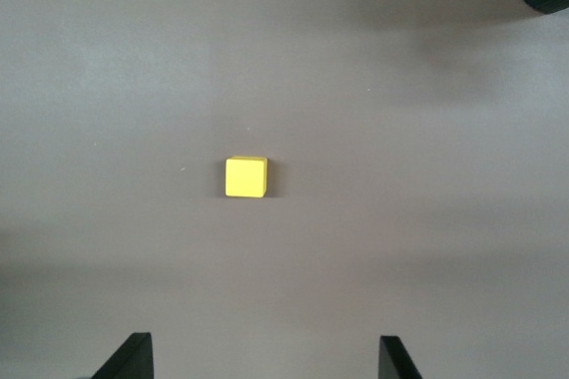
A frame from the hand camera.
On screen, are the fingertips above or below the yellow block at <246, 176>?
Below
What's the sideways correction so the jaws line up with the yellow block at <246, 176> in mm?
51 millimetres left
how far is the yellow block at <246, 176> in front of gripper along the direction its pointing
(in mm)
Approximately 357 millimetres
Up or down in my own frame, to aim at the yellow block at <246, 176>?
Up
